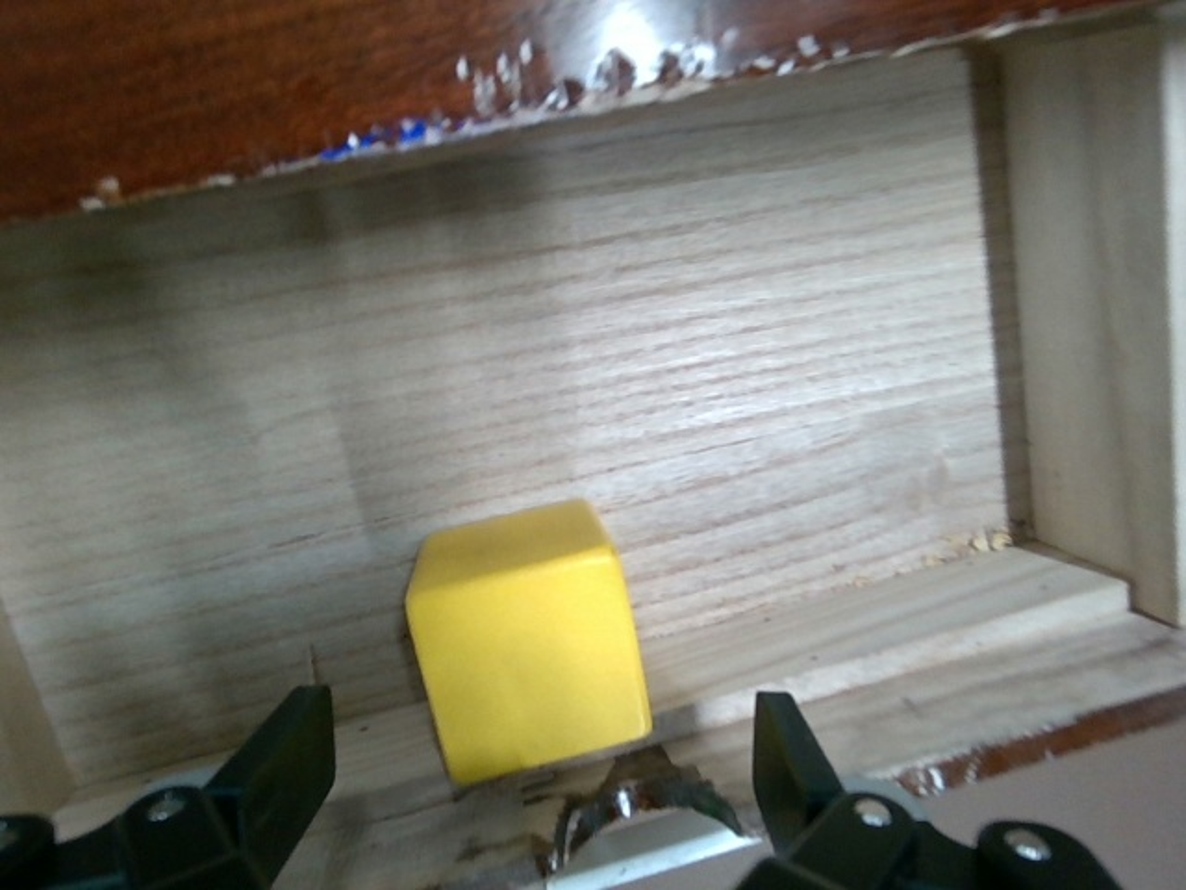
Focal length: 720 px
Input: Tell me if the yellow block is wider than 0.02 metres.
Output: yes
Input: Let me know the depth of the yellow block. Give it in m. Roughly is fine.
Output: 0.17
